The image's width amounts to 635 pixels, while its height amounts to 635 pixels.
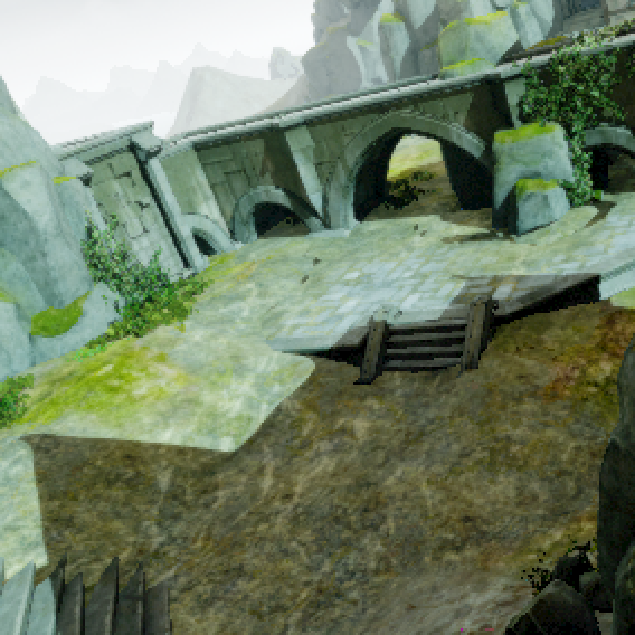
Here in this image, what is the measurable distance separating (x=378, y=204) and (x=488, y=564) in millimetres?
22275

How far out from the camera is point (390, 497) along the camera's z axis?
14.7 m

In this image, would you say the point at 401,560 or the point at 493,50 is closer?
the point at 401,560

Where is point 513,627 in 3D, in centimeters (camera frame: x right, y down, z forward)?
(244, 383, 859)

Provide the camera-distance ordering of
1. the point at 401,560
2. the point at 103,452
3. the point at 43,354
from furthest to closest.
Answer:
the point at 43,354 → the point at 103,452 → the point at 401,560

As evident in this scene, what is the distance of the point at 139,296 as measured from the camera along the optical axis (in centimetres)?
2639

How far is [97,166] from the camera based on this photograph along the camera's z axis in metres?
28.2

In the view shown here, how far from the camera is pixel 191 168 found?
105 ft

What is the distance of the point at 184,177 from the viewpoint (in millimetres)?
31755

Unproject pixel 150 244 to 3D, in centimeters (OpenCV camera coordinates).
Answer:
(-606, -286, 2978)

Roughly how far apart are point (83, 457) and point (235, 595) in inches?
241

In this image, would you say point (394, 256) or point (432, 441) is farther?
point (394, 256)

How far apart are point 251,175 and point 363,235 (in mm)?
5744

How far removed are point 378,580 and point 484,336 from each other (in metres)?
7.06

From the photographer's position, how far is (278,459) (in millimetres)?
17518

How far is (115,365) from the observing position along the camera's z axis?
70.2 ft

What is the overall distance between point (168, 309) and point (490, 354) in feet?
37.1

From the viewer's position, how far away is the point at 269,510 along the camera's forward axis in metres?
15.8

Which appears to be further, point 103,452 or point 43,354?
point 43,354

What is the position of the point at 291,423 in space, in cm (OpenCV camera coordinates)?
(-46, 261, 1836)

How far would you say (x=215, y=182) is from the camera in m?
32.6

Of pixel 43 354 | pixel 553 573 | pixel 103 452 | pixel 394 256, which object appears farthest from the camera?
pixel 394 256

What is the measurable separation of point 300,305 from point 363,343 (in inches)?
185
